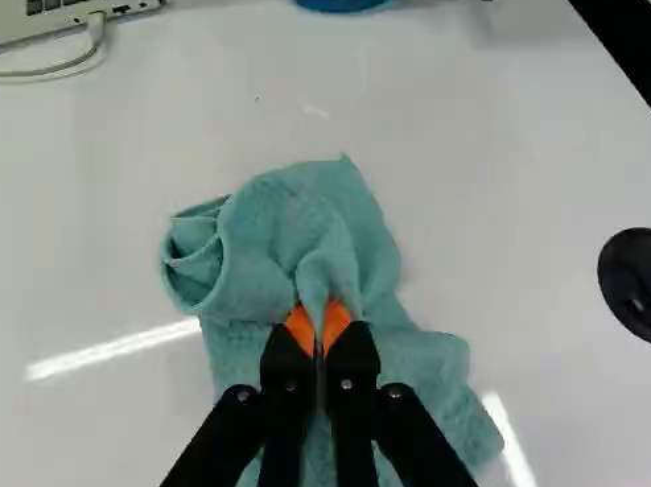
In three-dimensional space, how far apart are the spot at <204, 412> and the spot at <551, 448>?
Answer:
Roughly 22.0 centimeters.
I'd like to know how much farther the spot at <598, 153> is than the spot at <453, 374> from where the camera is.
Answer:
Roughly 7.5 centimeters.
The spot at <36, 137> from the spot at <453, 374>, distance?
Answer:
Roughly 36.7 centimeters.
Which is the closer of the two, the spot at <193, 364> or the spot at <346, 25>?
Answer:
The spot at <193, 364>.
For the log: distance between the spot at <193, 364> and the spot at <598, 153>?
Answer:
Roughly 35.9 centimeters.
